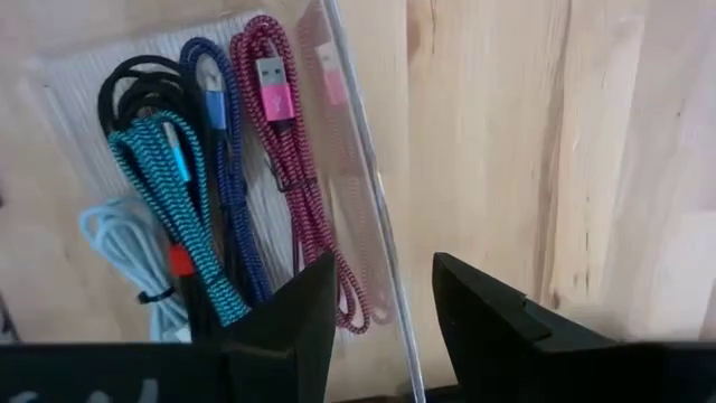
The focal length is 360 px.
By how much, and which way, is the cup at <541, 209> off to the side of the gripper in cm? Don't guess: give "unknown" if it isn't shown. unknown
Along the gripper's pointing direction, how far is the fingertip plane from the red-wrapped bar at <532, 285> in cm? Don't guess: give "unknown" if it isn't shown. unknown
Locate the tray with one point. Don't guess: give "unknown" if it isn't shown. <360, 202>
